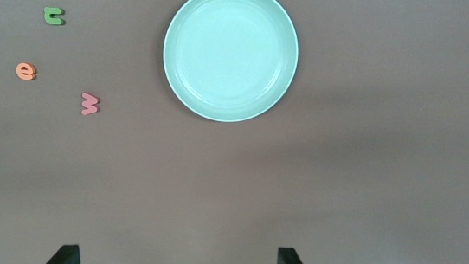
Question: How far does the TCP still need to travel forward to reach the level of the round medium-blue shallow plate at 231,41? In mm, please. A rough figure will do. Spell it out.
Answer: three hundred fifty-seven millimetres

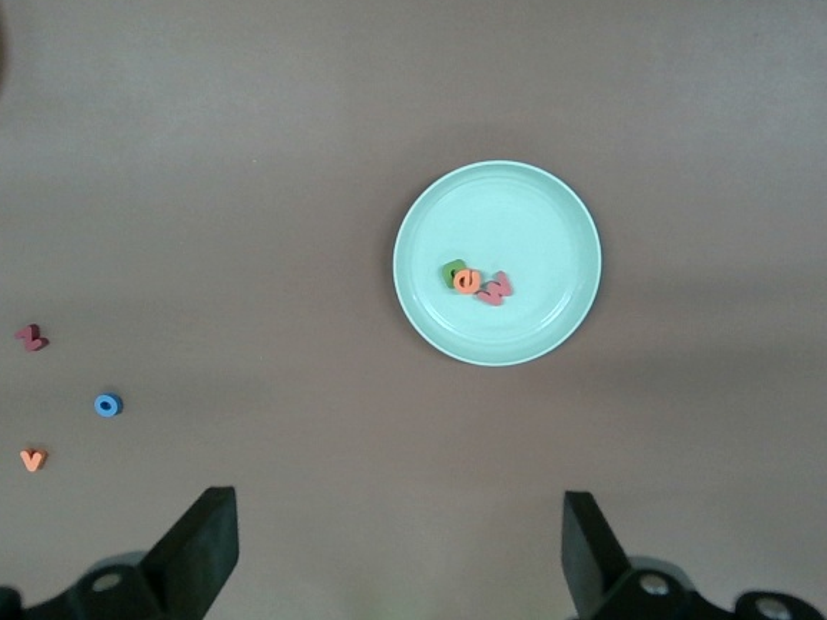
Question: How far does the TCP still need to travel forward to reach the level of the blue plate at 505,216? In mm, please. A rough figure will do. Spell it out.
Answer: three hundred eighty-four millimetres

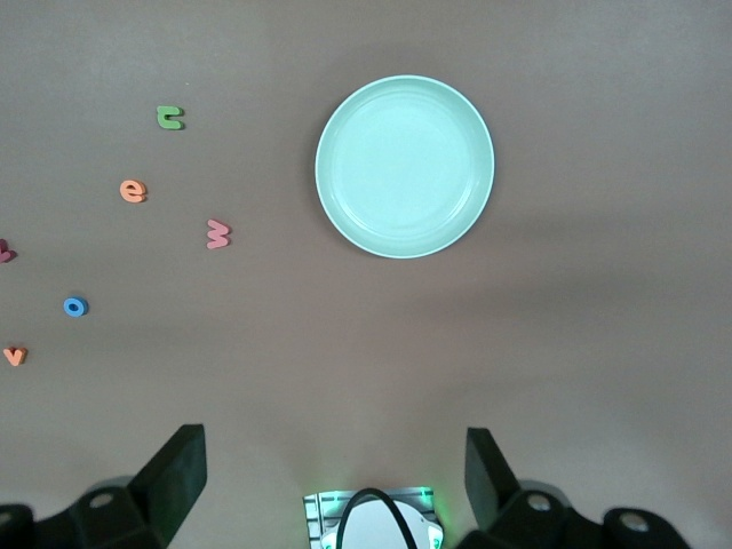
Question: How far does the TCP still need to travel forward to reach the level of the blue plate at 405,149? In mm, please. A rough figure will do. Spell it out.
Answer: three hundred fifty-five millimetres

